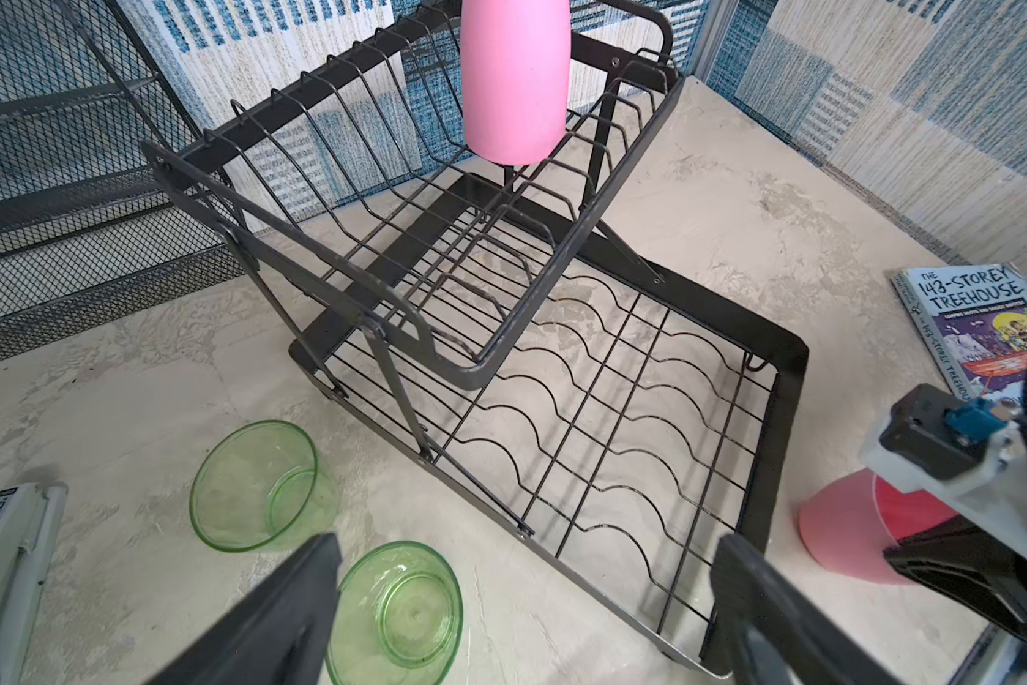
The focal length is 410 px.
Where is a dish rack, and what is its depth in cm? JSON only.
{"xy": [589, 392], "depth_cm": 41.4}
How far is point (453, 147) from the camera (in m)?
0.613
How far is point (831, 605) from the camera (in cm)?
34.3
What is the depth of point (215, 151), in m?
0.233
